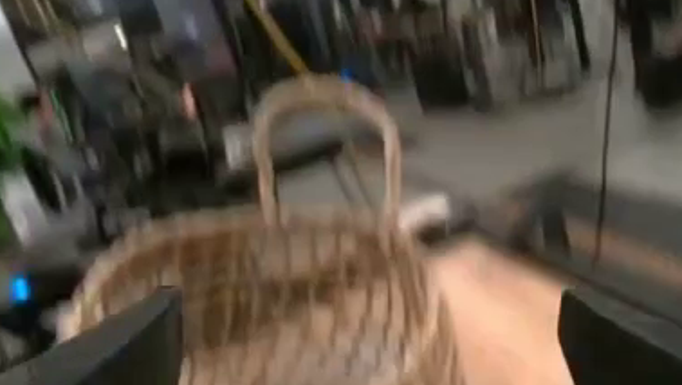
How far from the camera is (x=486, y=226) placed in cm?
83.6

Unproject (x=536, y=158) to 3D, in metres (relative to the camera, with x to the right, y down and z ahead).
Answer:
(1.163, -0.200, 3.510)

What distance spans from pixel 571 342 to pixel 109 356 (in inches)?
3.05

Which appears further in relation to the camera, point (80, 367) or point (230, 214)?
point (230, 214)

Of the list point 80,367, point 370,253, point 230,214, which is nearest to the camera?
point 80,367

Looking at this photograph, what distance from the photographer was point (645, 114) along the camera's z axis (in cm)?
370.6

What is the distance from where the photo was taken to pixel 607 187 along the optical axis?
2.859 metres

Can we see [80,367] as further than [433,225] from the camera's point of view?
No

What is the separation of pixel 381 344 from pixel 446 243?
377 millimetres

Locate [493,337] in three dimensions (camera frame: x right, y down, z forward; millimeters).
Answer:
(159, 151, 609)

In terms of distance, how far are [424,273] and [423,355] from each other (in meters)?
0.099

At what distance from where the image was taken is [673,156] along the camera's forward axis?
299.1cm

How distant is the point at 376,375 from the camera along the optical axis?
0.511 meters

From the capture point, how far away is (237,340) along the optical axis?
57.1cm

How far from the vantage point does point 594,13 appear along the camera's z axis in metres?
4.376

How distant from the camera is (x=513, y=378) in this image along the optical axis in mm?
538

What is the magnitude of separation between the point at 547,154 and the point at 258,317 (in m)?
3.215

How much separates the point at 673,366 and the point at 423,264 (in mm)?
334

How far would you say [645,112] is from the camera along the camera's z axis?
12.266 feet

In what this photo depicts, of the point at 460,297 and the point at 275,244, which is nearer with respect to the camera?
the point at 275,244

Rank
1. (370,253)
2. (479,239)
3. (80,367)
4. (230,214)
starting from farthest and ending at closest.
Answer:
(479,239) > (230,214) > (370,253) > (80,367)

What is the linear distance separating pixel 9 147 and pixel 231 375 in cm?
31.5

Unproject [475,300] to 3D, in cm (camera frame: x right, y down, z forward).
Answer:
(15.7, 12.7, 68.4)
